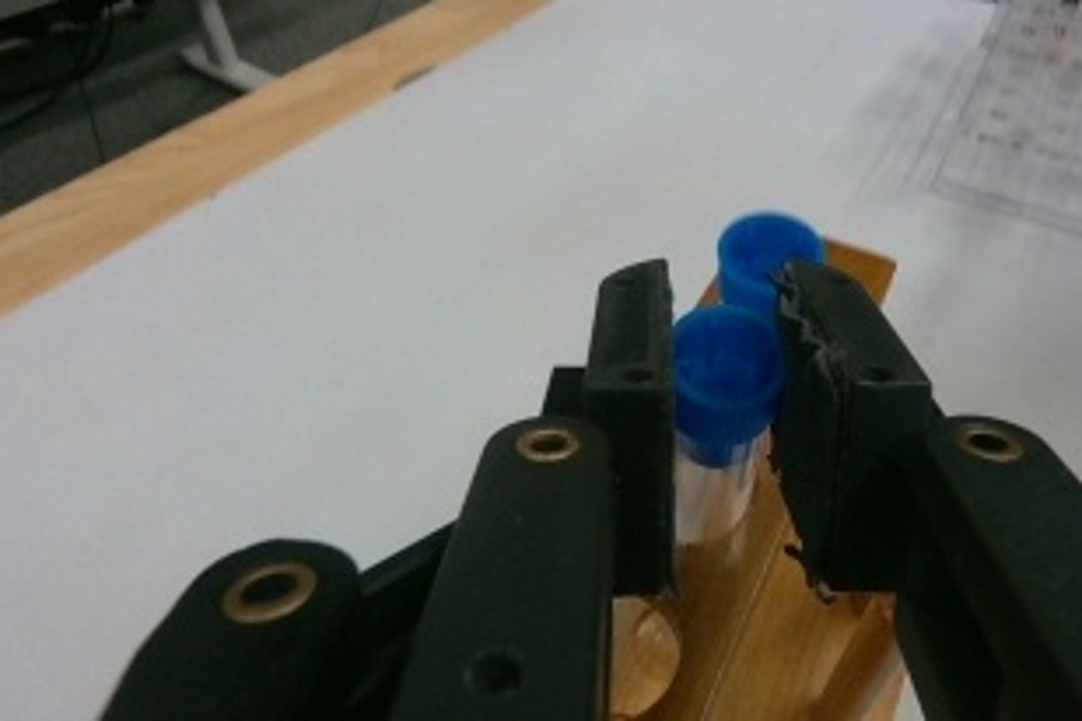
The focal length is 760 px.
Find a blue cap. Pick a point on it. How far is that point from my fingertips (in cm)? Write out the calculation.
Where the fingertips would meet: pixel (715, 352), depth: about 11.4 cm
Blue cap: pixel (726, 344), depth: about 9.4 cm
Forward = object depth - fingertip depth = 9.4 - 11.4 = -2.0 cm
Right of the fingertips: about 0.0 cm
Down from the fingertips: about -0.2 cm
Straight-line distance = sqrt(forward^2 + right^2 + down^2) = sqrt((-2.0)^2 + 0.0^2 + (-0.2)^2) = 2.0 cm
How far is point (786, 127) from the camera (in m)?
0.375
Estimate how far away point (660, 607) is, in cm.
9.6
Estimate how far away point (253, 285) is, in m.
0.287
